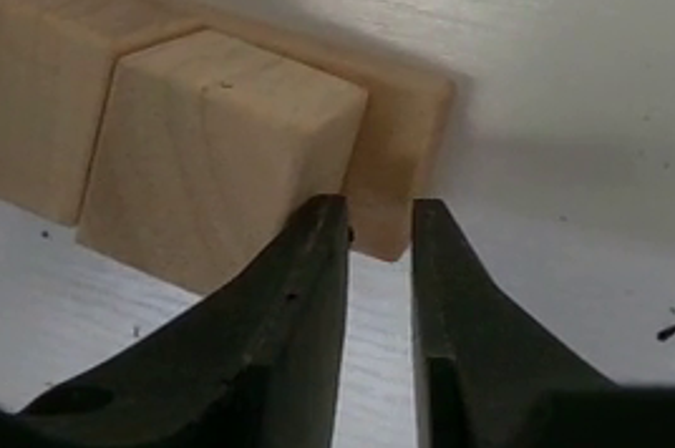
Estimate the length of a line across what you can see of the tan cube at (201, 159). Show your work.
Physical size ≈ 3.0 cm
Endpoints: (102, 127), (307, 195)
Size in the image = sqrt((307 - 102)^2 + (195 - 127)^2) = 216 px
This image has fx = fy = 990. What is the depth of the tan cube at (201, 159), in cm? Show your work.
Depth = focal length * physical size / size in the image = 990 * 3.0 / 216 = 13.8 cm
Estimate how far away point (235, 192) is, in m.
0.14
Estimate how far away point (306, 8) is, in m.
0.17
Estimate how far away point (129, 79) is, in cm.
13.5
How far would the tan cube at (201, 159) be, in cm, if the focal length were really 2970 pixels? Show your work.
Depth = focal length * physical size / size in the image = 2970 * 3.0 / 216 = 41.2 cm
